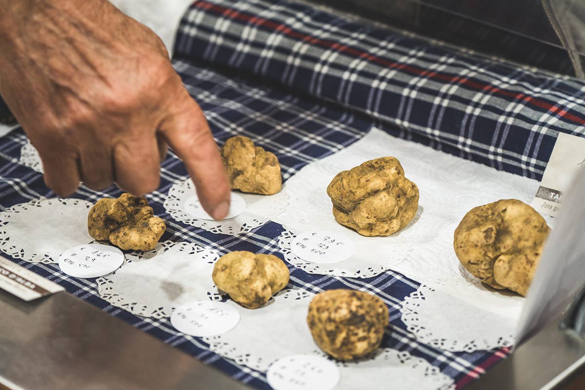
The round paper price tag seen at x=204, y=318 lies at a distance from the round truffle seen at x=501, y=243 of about 22 centimetres.
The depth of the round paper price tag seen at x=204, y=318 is 75 centimetres.
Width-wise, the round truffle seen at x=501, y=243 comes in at 6 centimetres.
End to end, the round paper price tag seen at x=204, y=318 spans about 5 centimetres.
